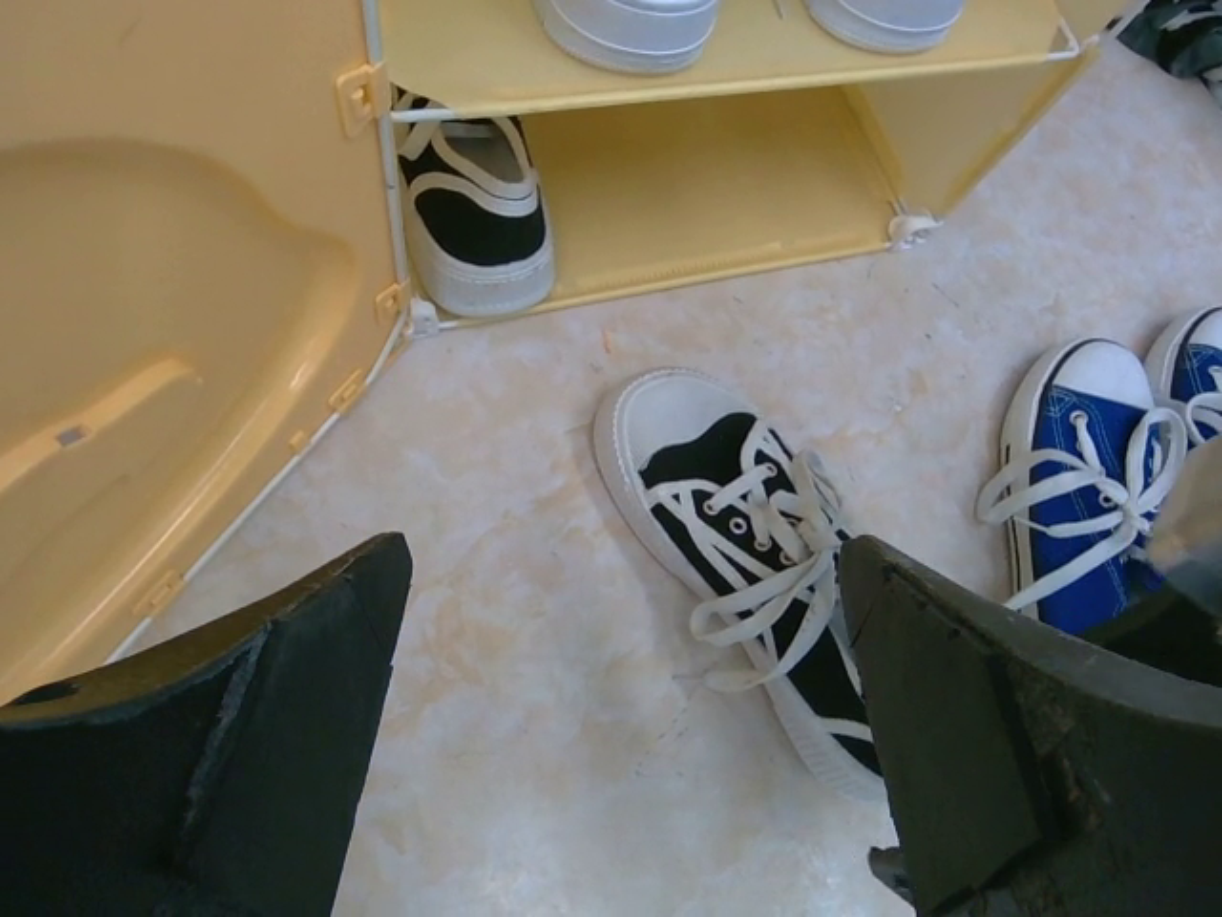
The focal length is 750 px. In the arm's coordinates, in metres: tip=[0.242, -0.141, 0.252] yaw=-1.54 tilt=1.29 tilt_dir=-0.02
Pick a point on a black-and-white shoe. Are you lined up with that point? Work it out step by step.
Black-and-white shoe: at (732, 511)
Going straight down, the gripper lands at: (538, 691)
Error right in the picture ≈ 0.086 m
Error up in the picture ≈ 0.082 m
Picture right, in the arm's axes = (cos(yaw), sin(yaw)) = (cos(-1.54), sin(-1.54)) = (0.031, -1.000)
Picture up, in the arm's axes = (-sin(yaw), cos(yaw)) = (1.000, 0.031)
Move = error right × picture right + error up × picture up = 0.086 × (0.031, -1.000) + 0.082 × (1.000, 0.031) = (0.085, -0.083) m
New position = tip + move = (0.242, -0.141) + (0.085, -0.083) = (0.327, -0.224) m
Distance to move = √(0.085² + (-0.083)²) = 0.119 m
Lined up (within 0.02 m)? 0.119 ≥ 0.02, so no
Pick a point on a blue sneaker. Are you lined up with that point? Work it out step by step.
Blue sneaker: at (1089, 472)
Going straight down, the gripper lands at: (538, 691)
Error right in the picture ≈ 0.297 m
Error up in the picture ≈ 0.120 m
Picture right, in the arm's axes = (cos(yaw), sin(yaw)) = (cos(-1.54), sin(-1.54)) = (0.031, -1.000)
Picture up, in the arm's axes = (-sin(yaw), cos(yaw)) = (1.000, 0.031)
Move = error right × picture right + error up × picture up = 0.297 × (0.031, -1.000) + 0.120 × (1.000, 0.031) = (0.129, -0.293) m
New position = tip + move = (0.242, -0.141) + (0.129, -0.293) = (0.371, -0.434) m
Distance to move = √(0.129² + (-0.293)²) = 0.320 m
Lined up (within 0.02 m)? 0.320 ≥ 0.02, so no
